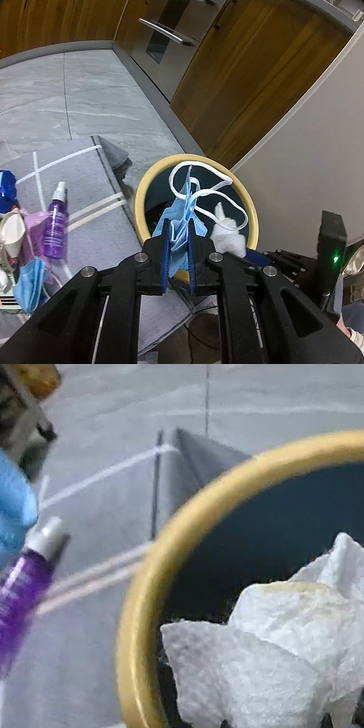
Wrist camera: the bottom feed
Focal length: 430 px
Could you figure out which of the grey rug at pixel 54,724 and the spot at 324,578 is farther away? grey rug at pixel 54,724
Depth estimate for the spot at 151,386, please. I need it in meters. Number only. 1.044
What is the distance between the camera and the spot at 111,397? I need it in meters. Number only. 1.097
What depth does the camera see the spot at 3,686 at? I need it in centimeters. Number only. 28.8
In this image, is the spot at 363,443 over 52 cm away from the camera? nope
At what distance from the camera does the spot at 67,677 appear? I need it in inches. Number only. 10.5
